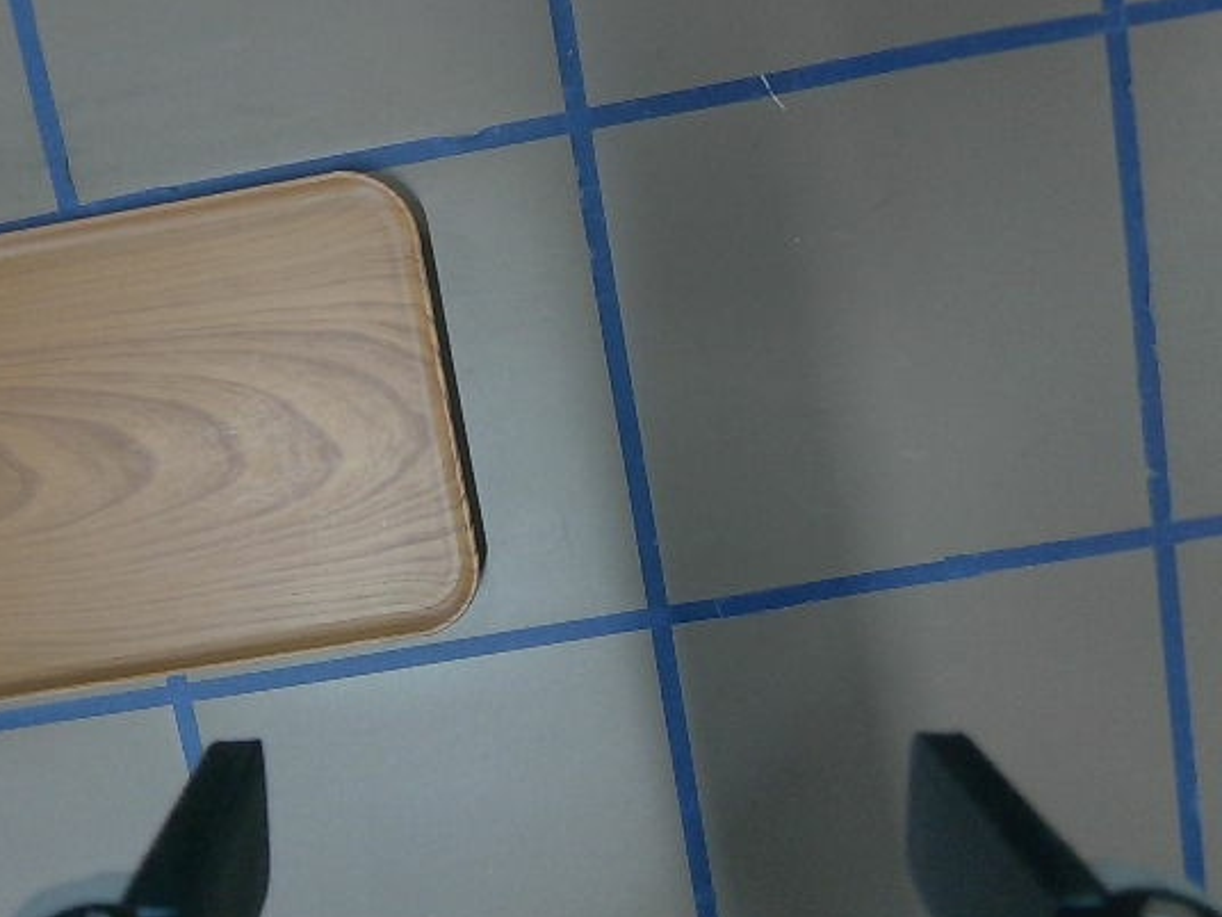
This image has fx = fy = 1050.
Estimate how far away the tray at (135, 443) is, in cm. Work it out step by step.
True span ~ 22.2 cm
Edges: (92, 220), (172, 669)
Apparent span = sqrt((172 - 92)**2 + (669 - 220)**2) = 456 px
Depth = focal length * true span / apparent span = 1050 * 22.2 / 456 = 51.1 cm
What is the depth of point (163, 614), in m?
0.52
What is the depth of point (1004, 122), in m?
0.48
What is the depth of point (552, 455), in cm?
50.3
